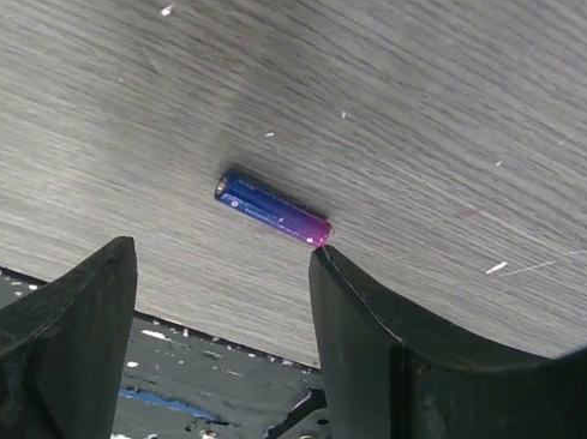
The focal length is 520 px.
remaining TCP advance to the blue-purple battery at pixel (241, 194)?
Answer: 0.026 m forward.
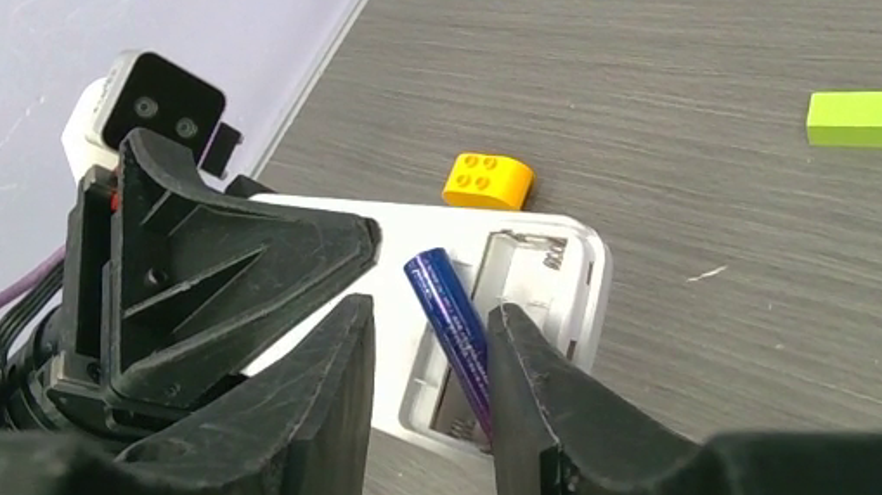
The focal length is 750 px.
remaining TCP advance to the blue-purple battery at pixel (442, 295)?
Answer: 0.007 m forward.
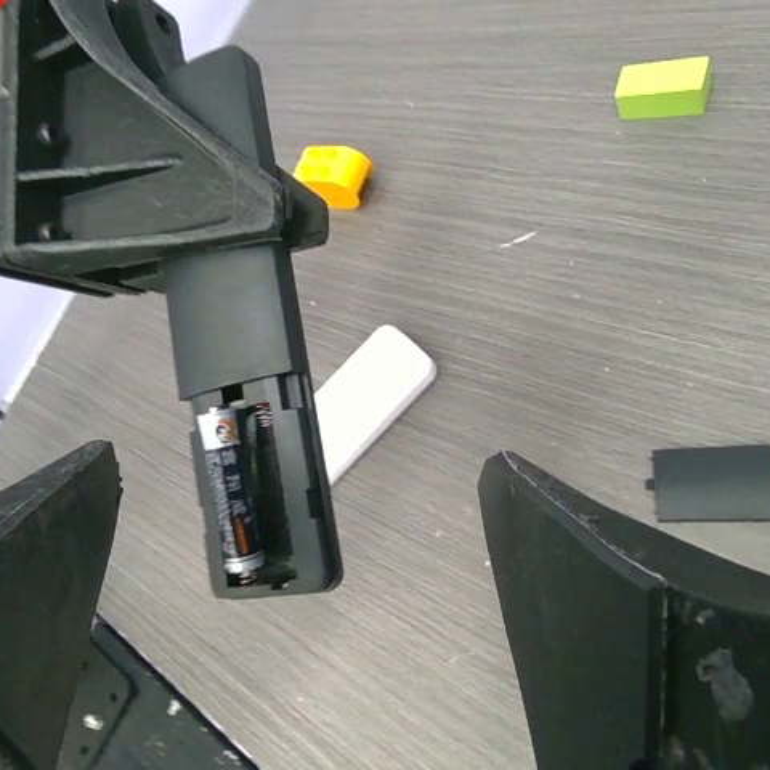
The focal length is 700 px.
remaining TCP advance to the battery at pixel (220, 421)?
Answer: 0.025 m forward.
